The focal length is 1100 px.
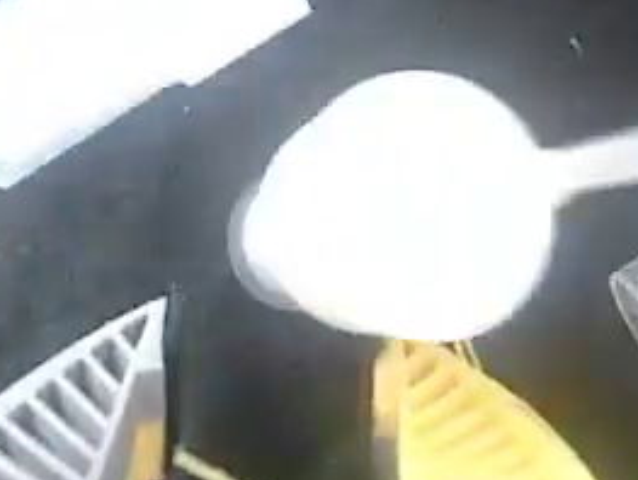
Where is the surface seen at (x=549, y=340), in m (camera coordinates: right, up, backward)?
(0.028, -0.012, -0.136)

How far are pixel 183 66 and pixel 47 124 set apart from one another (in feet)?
0.061

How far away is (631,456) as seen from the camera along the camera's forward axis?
135 millimetres

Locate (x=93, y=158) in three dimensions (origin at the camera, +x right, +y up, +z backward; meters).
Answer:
(-0.028, 0.010, -0.137)

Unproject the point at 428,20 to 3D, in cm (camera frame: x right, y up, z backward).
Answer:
(1.4, 2.7, -13.6)

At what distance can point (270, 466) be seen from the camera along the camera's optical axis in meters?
0.136

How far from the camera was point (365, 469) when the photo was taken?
0.136m

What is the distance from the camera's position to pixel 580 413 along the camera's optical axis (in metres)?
0.135

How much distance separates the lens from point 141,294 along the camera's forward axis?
0.137m

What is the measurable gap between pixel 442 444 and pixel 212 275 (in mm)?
44

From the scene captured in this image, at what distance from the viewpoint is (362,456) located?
13.6 centimetres

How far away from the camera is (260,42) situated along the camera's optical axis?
0.134 meters

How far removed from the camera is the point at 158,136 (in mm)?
137

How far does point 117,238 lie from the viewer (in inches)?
5.39
